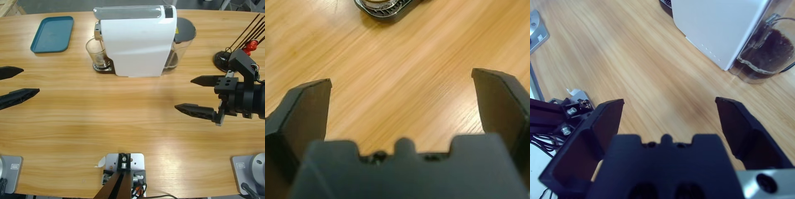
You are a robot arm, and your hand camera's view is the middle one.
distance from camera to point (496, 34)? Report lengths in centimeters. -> ~32 centimeters
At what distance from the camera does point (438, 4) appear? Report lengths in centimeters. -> ~34 centimeters
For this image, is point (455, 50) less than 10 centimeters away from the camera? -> no
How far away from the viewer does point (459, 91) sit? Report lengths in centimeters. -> ~29 centimeters
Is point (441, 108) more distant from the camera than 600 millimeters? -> no
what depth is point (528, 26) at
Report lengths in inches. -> ~13 inches
